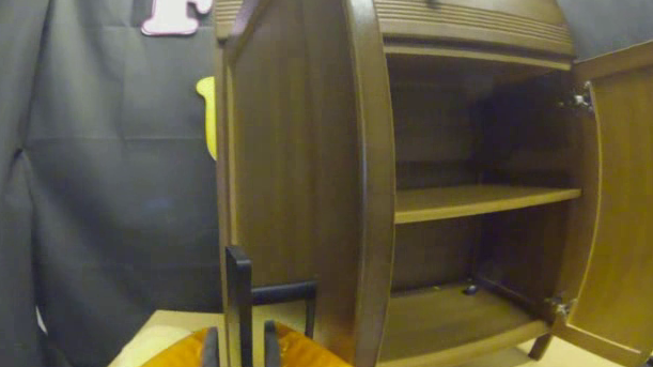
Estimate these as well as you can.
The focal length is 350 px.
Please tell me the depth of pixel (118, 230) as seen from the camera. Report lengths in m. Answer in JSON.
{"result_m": 0.838}
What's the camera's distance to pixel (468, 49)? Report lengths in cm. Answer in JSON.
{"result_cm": 43.0}
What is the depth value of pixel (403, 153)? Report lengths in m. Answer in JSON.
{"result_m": 0.774}
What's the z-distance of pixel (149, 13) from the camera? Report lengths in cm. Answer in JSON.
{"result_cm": 85.9}
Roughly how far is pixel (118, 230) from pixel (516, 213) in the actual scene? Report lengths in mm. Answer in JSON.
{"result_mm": 1046}
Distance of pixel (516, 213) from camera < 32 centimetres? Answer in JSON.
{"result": false}
